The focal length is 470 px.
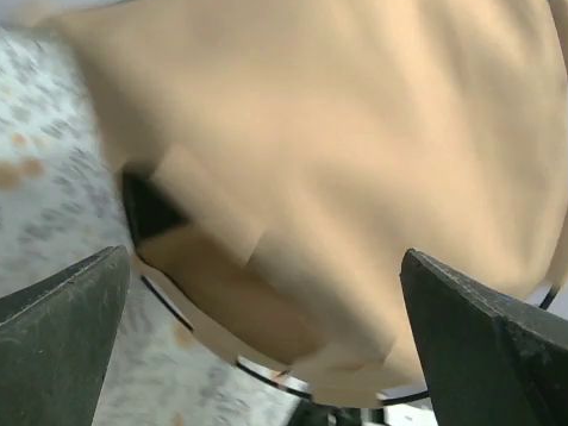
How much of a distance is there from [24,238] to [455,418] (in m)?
0.528

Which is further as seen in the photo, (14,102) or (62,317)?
(14,102)

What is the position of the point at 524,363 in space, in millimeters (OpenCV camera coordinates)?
(41, 25, 80)

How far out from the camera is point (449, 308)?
0.112 meters

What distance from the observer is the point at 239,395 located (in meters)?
0.714

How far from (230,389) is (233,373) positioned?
0.027 meters

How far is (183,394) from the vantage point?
62.5 centimetres

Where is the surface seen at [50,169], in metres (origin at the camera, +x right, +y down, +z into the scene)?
(-0.296, -0.055, 0.580)

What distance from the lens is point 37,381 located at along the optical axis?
0.092m

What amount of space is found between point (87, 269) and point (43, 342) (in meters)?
0.028

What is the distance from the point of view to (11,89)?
0.573m

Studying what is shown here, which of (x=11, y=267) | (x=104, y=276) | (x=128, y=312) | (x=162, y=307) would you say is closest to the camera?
(x=104, y=276)

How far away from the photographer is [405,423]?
736mm

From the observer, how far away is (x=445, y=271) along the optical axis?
0.395 ft

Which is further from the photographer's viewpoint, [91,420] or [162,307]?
[162,307]

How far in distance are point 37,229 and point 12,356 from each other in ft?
1.679

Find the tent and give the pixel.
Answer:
(350,139)

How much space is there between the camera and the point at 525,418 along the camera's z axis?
0.080 meters
